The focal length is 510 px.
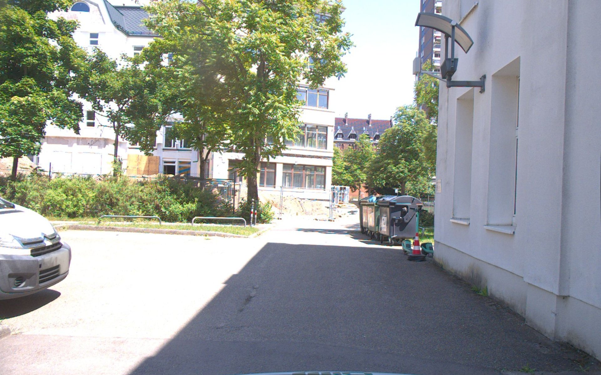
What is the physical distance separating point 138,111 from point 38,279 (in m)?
18.0

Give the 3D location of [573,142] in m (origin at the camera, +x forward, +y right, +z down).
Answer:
(5.25, 2.79, -0.41)

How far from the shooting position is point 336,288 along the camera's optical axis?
7753mm

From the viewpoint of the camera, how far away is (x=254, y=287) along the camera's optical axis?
7812 millimetres

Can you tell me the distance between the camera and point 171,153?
54944 millimetres

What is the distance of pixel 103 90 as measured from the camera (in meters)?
21.1

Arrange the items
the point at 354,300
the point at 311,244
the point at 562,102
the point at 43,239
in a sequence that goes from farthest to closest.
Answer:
the point at 311,244, the point at 354,300, the point at 43,239, the point at 562,102

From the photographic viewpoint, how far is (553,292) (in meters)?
5.48

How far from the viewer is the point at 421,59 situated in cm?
1053

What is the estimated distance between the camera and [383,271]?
9.56 metres

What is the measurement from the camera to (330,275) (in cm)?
901

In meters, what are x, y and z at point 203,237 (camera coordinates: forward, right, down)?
(15.07, -3.04, 1.50)

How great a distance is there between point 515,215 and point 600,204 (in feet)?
9.49

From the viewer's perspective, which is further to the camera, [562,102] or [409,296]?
[409,296]

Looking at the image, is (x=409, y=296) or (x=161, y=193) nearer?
(x=409, y=296)

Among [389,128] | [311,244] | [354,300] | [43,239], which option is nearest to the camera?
[43,239]

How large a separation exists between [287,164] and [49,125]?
33453 millimetres

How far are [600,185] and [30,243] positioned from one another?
6.11m

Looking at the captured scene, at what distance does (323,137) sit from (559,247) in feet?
169

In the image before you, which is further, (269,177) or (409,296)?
(269,177)

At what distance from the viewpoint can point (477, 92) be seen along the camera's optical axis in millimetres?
8663

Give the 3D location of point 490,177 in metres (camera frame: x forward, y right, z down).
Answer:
(7.86, 2.88, -0.10)

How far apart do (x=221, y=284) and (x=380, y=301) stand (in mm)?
2523
